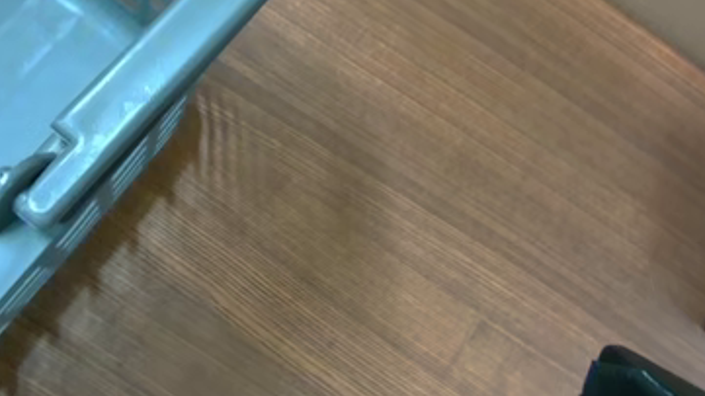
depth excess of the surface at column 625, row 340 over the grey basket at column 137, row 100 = 14 inches.
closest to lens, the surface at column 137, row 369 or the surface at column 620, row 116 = The surface at column 137, row 369.
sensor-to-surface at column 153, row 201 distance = 16 inches.
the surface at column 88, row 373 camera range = 15 inches.
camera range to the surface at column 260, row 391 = 16 inches.
